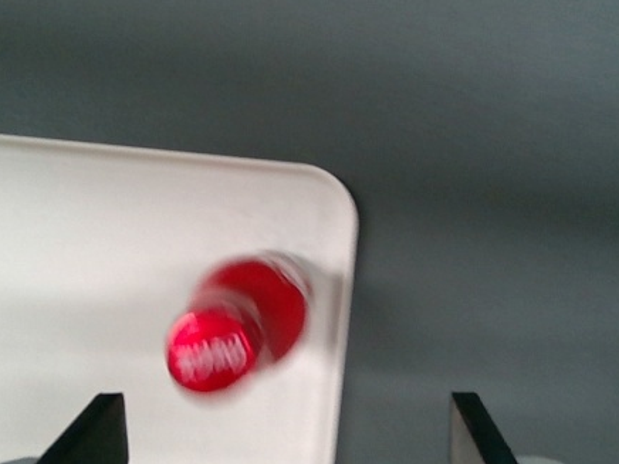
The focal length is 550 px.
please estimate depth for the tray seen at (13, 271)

13.7 in

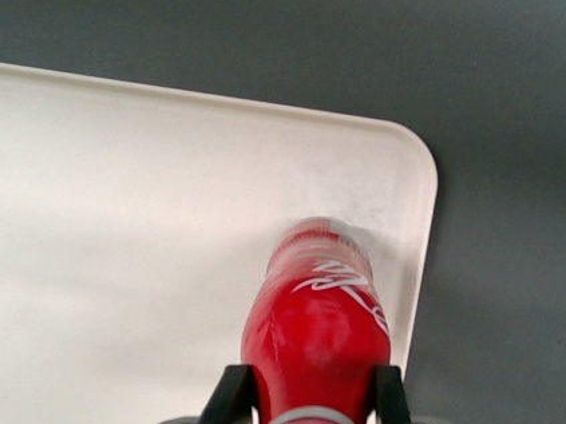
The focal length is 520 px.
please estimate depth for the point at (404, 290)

11.7 in

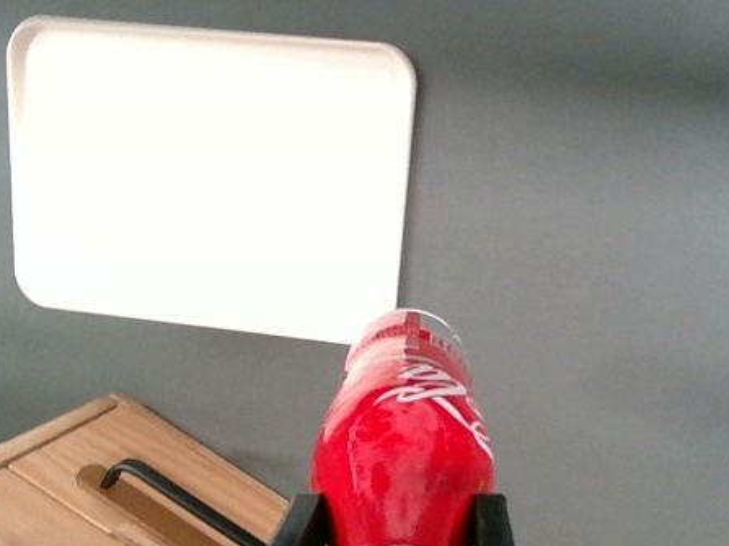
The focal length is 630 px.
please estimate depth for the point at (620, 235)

21.0 in

